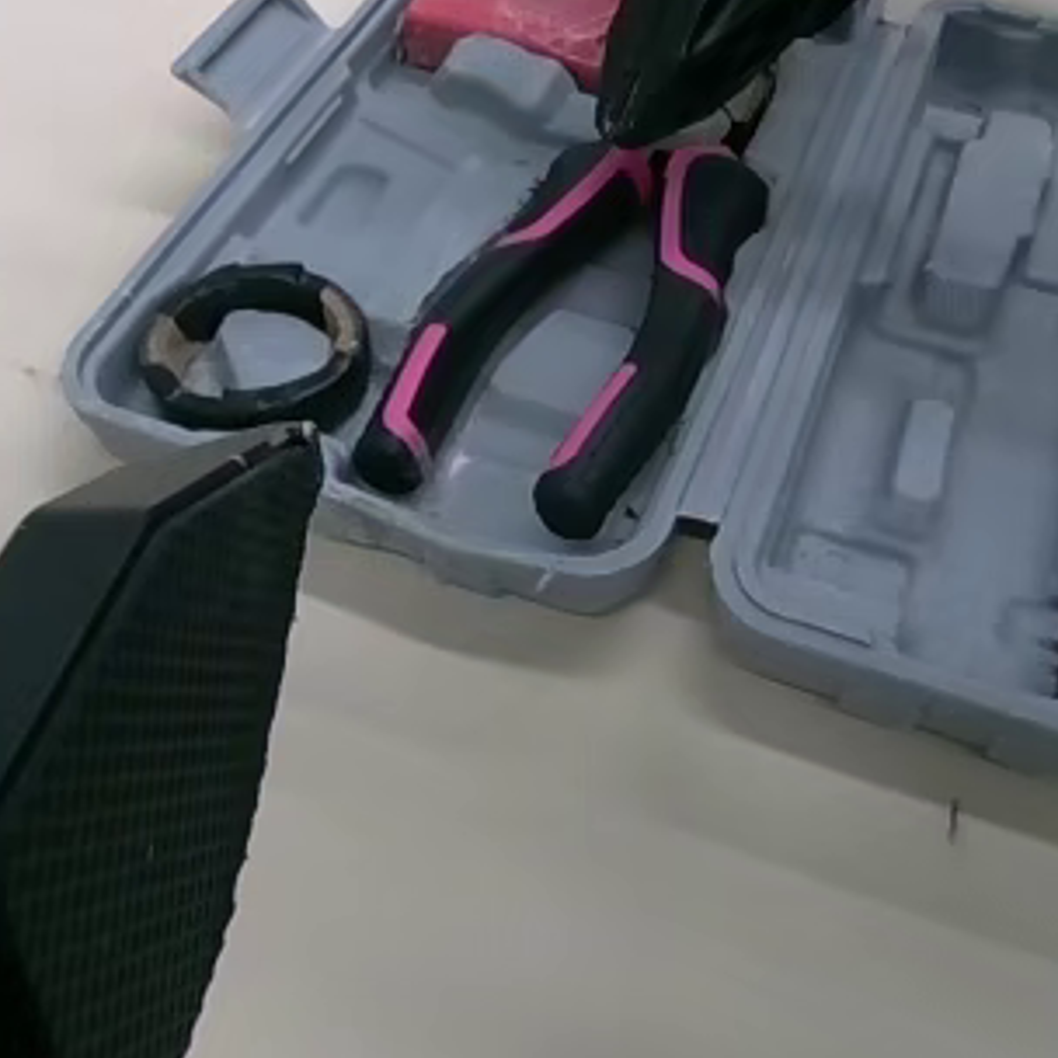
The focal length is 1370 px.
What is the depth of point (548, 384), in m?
0.273
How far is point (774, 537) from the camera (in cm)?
24.2
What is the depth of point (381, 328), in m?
0.274
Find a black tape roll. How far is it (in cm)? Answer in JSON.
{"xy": [276, 290], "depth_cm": 27.5}
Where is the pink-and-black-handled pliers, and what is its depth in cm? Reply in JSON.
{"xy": [701, 203], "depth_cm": 28.6}
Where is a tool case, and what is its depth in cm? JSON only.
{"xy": [910, 405], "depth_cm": 26.9}
